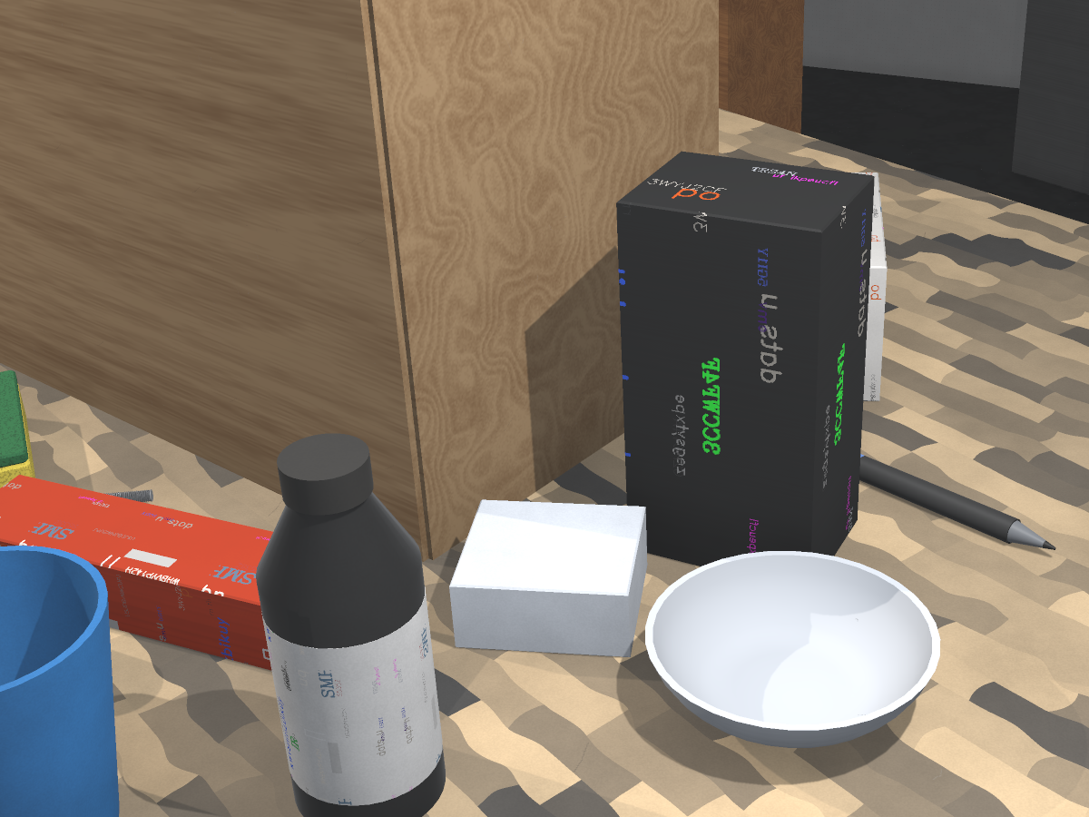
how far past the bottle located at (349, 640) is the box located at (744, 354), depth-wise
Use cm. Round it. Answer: How much farther the box located at (744, 354) is than the bottle located at (349, 640) from the camera: 11 centimeters.
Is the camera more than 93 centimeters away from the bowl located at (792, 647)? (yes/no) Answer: no
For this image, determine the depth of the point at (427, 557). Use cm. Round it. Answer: From the viewpoint of this photo, the point at (427, 557) is 70 centimeters away.
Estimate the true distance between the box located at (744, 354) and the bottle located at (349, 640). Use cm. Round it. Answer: The box located at (744, 354) and the bottle located at (349, 640) are 21 centimeters apart.
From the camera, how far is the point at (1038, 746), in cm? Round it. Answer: The camera sees the point at (1038, 746) at a depth of 57 centimeters.
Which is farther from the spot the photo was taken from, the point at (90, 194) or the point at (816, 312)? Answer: Measured from the camera, the farther of the point at (90, 194) and the point at (816, 312) is the point at (90, 194).
